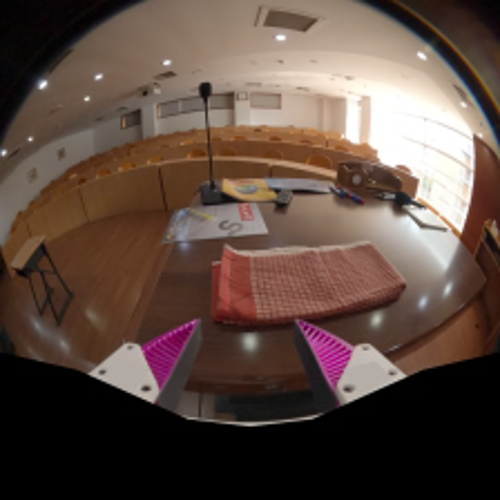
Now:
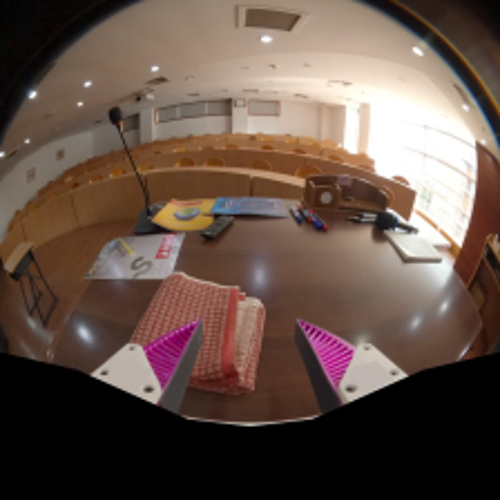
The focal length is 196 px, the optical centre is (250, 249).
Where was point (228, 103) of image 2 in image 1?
[231, 97]
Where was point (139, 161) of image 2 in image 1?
[147, 155]
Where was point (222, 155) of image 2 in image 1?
[232, 146]
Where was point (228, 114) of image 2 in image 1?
[231, 108]
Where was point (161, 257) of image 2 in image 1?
[247, 219]
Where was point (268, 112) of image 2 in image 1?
[271, 105]
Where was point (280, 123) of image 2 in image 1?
[282, 116]
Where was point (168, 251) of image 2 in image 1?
[250, 214]
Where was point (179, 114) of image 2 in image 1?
[181, 109]
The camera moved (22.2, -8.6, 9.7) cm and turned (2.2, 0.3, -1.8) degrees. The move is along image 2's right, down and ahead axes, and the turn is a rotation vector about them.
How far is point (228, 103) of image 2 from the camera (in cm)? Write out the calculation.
Match in image 1: (231, 97)
Lens distortion: too large to triangulate
Depth: about 558.9 cm
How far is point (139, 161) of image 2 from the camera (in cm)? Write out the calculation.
Match in image 1: (147, 155)
Lens distortion: too large to triangulate
Depth: about 341.1 cm
